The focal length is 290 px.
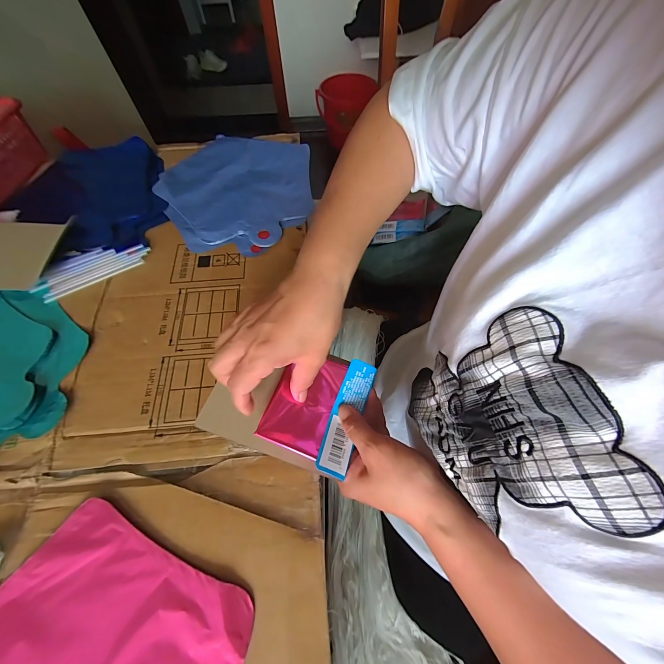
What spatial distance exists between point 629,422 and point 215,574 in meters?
0.281

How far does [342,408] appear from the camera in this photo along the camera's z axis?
287 millimetres

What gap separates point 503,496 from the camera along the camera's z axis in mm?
173

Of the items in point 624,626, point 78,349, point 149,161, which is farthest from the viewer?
point 149,161

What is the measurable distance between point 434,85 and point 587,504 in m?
0.285

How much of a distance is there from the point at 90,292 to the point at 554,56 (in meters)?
0.467

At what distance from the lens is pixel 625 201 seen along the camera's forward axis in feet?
0.440

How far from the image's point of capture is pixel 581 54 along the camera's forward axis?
5.74 inches

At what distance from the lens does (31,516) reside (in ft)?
0.818

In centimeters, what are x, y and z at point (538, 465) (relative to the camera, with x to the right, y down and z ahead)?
(10.9, 7.0, 15.4)

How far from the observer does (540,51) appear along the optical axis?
164 mm

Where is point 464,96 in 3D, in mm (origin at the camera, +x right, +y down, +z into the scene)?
(94, -167, 207)

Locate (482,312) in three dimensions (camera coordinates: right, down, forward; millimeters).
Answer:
(96, -13, 186)

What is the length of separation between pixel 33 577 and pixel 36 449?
0.334 feet

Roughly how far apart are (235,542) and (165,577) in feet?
0.176

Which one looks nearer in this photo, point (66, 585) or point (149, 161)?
point (66, 585)

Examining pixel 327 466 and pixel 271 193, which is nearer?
pixel 327 466

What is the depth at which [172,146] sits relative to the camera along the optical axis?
19.79 inches

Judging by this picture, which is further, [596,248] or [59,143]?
[59,143]

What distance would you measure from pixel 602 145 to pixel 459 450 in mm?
190

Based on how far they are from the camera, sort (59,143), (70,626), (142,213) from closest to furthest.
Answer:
(70,626), (142,213), (59,143)

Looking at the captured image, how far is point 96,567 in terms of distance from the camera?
0.746 ft

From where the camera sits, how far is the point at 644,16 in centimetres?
12.6
